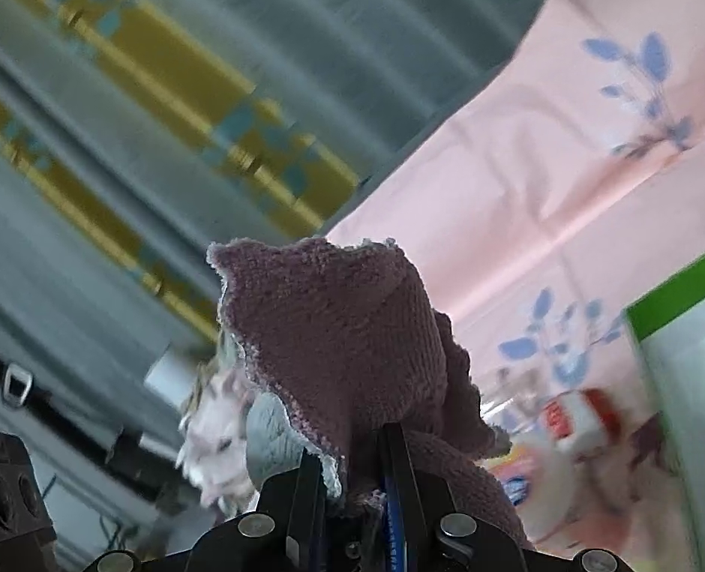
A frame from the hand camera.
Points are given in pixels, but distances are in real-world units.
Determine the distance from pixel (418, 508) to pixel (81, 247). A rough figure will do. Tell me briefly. Estimated: 5 feet.
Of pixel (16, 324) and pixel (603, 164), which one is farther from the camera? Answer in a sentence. The more distant is pixel (16, 324).
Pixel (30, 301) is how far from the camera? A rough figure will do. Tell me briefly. Roughly 5 feet.
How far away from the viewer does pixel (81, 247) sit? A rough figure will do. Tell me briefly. 5 feet.
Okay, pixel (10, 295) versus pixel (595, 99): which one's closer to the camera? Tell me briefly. Pixel (595, 99), it seems.
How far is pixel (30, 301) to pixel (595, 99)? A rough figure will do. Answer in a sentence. My estimate is 6 feet.
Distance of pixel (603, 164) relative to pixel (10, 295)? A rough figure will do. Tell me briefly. Looks like 7 feet.
